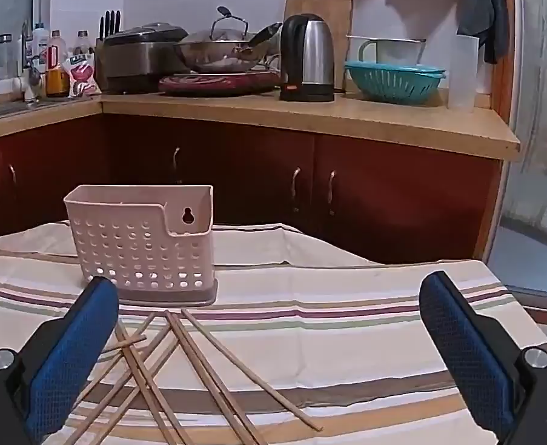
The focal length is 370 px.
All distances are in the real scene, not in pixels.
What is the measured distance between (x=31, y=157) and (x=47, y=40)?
2.156ft

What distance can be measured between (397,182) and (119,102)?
0.82 meters

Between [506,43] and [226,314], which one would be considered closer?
[226,314]

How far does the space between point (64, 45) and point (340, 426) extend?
153.2 cm

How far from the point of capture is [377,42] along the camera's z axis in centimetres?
96.1

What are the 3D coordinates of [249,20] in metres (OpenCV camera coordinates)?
(-0.094, -0.784, 1.304)

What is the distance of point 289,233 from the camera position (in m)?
0.70

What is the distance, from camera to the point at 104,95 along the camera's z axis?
1143 mm

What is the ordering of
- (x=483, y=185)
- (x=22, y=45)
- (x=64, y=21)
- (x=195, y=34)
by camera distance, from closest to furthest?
(x=483, y=185)
(x=195, y=34)
(x=22, y=45)
(x=64, y=21)

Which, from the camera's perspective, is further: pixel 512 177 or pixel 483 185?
pixel 512 177

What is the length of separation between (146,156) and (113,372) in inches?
31.03

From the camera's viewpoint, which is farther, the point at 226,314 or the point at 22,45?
the point at 22,45

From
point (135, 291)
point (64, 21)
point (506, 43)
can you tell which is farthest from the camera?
point (64, 21)

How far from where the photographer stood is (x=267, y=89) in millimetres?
1134

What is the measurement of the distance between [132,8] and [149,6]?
136 millimetres

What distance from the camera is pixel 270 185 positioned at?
857 mm

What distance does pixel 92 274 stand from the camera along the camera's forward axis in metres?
0.46

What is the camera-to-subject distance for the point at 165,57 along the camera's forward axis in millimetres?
1150

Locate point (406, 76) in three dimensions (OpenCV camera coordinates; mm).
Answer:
(352, -372, 874)

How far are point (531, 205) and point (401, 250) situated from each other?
0.91m

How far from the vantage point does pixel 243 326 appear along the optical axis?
44.3 cm

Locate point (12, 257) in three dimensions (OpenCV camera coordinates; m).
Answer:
(-0.451, 0.075, 0.532)

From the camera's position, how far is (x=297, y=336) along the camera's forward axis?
0.43m
